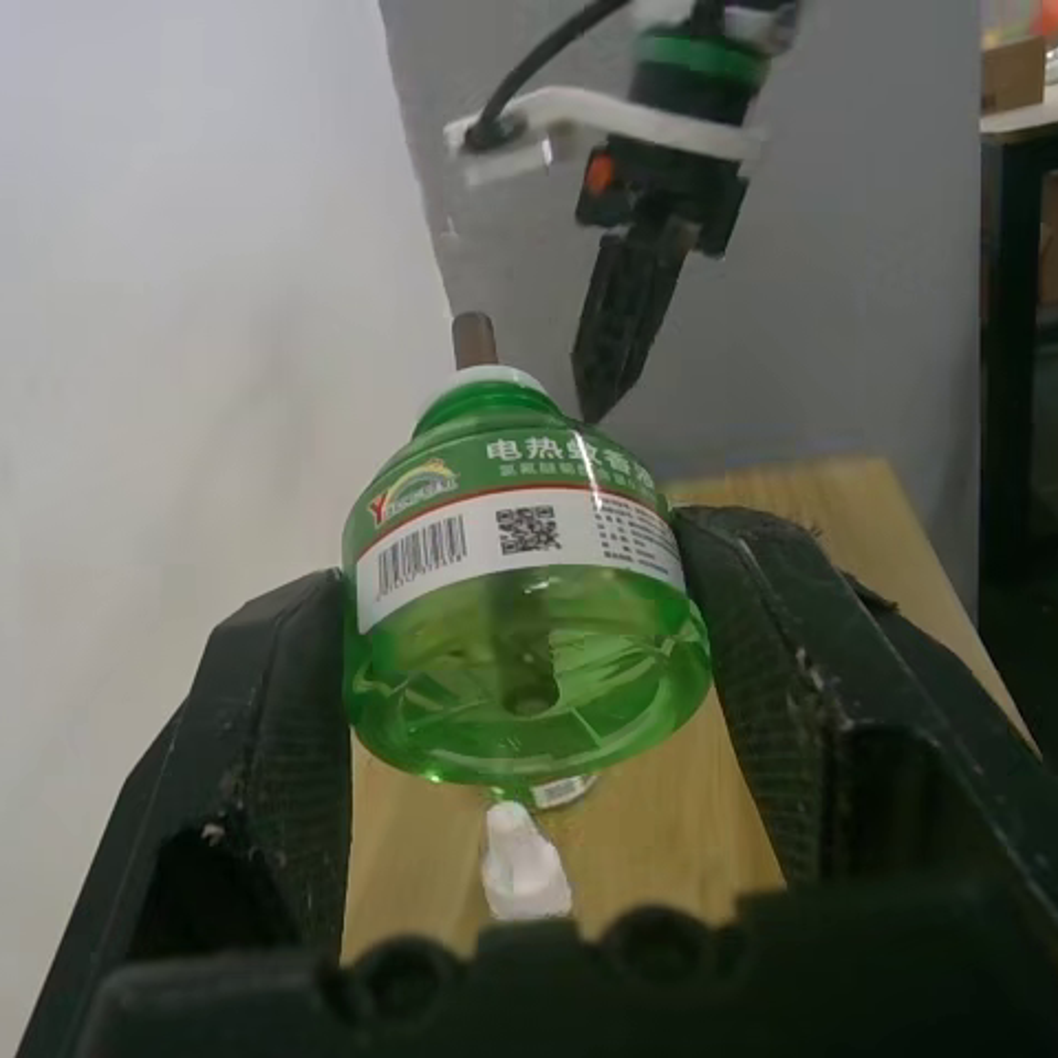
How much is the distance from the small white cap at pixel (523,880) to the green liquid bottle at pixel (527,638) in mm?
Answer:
approx. 218 millimetres
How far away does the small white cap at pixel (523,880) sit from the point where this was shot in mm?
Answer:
approx. 282 millimetres
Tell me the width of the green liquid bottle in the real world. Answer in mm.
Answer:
approx. 46 millimetres
